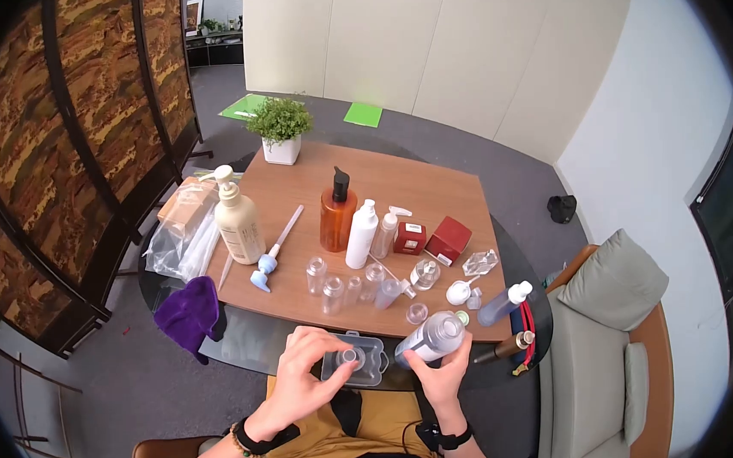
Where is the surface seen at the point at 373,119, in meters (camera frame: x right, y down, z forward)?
(0.073, -1.065, 2.413)

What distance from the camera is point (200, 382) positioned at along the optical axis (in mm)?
765

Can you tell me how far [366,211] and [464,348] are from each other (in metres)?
0.277

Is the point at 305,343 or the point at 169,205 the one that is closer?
the point at 305,343

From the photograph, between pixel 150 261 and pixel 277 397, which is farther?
pixel 150 261

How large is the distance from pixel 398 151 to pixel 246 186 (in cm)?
53.3

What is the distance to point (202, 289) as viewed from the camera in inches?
17.61

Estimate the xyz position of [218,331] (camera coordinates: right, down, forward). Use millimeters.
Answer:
(-289, 202, 427)

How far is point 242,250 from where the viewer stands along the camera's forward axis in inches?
18.13

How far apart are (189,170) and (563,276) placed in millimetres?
2314

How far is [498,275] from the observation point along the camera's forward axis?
0.615 metres

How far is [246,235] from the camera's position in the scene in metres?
0.433

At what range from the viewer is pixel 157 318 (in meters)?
0.402

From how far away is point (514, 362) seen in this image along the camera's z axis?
1.613ft

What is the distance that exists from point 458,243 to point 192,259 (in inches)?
23.52

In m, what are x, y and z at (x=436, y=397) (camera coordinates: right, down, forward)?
(0.110, 0.256, 0.332)

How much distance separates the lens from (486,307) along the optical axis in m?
0.510

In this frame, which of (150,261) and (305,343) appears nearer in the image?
(305,343)

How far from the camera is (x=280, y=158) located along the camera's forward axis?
0.711 metres

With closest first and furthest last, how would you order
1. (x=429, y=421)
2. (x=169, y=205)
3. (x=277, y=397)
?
(x=277, y=397)
(x=429, y=421)
(x=169, y=205)

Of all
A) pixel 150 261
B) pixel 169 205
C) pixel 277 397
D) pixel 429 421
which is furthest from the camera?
pixel 169 205

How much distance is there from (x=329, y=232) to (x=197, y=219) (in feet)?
1.069

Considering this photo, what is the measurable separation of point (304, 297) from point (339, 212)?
0.182 m
